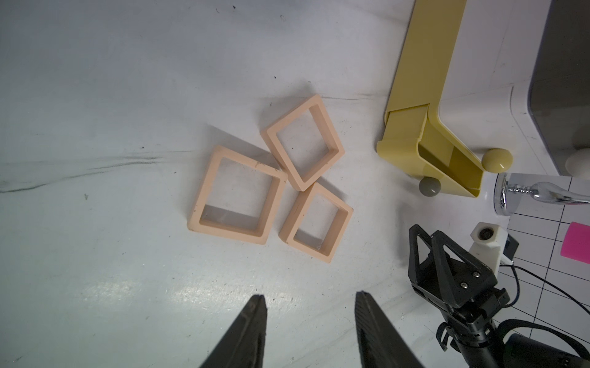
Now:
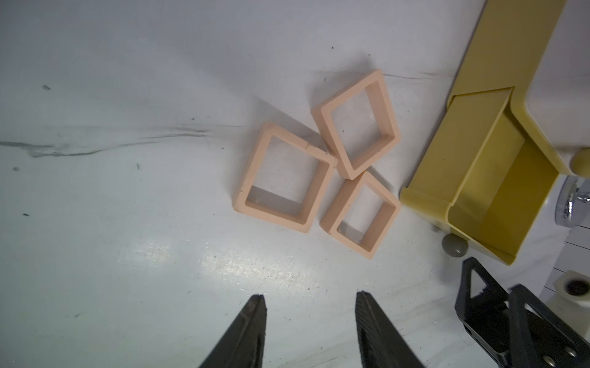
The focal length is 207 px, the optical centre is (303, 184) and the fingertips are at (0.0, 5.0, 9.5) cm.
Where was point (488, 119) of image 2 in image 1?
[416, 130]
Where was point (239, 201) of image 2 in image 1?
[193, 220]
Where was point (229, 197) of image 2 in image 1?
[184, 218]
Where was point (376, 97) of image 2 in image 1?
[318, 117]
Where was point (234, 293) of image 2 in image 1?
[195, 313]
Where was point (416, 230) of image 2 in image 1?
[372, 230]
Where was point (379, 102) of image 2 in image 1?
[321, 121]
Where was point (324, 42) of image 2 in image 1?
[267, 73]
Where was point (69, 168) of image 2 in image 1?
[9, 204]
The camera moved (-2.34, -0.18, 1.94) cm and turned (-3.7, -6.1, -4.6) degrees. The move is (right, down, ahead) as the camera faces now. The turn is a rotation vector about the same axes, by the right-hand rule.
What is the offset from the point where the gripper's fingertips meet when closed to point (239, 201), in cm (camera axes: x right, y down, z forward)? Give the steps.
Same point in image 1: (193, 220)
Lens distortion: small
Corrected for the turn = (193, 220) rotated by (3.7, 6.1, 4.6) degrees = (219, 197)
Shift in x = 219 - 239 = -20 px
Pixels from centre = 219 - 303 = -84 px
Depth = (focal length × move right - pixels from centre × move ahead) / shift = (207 × (-2.34) - (-84) × 1.94) / (-20) = (-484.38 - (-162.96)) / (-20) = -321.42 / (-20) = 16.1 cm
Right of the camera = (x - centre x) × depth / focal length = (239 - 303) × 16.1 / 207 = -5.0 cm
Down from the camera = (y - centre y) × depth / focal length = (201 - 184) × 16.1 / 207 = 1.3 cm
From the fingertips = (right, down, depth) - fingertips = (-5.0, 1.3, 16.1) - (0.0, 5.0, 9.5) = (-5.0, -3.7, 6.6) cm
Between the fingers? no
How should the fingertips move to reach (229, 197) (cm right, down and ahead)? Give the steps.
Same point in image 1: (184, 218)
Lens distortion: small
Corrected for the turn = (184, 218) rotated by (3.7, 6.1, 4.6) degrees = (211, 195)
Shift in x = 211 - 229 = -18 px
Pixels from centre = 211 - 303 = -92 px
Depth = (focal length × move right - pixels from centre × move ahead) / shift = (207 × (-2.34) - (-92) × 1.94) / (-18) = (-484.38 - (-178.48)) / (-18) = -305.9 / (-18) = 17.0 cm
Right of the camera = (x - centre x) × depth / focal length = (229 - 303) × 17.0 / 207 = -6.1 cm
Down from the camera = (y - centre y) × depth / focal length = (197 - 184) × 17.0 / 207 = 1.1 cm
From the fingertips = (right, down, depth) - fingertips = (-6.1, 1.1, 17.0) - (0.0, 5.0, 9.5) = (-6.1, -3.9, 7.5) cm
Between the fingers? no
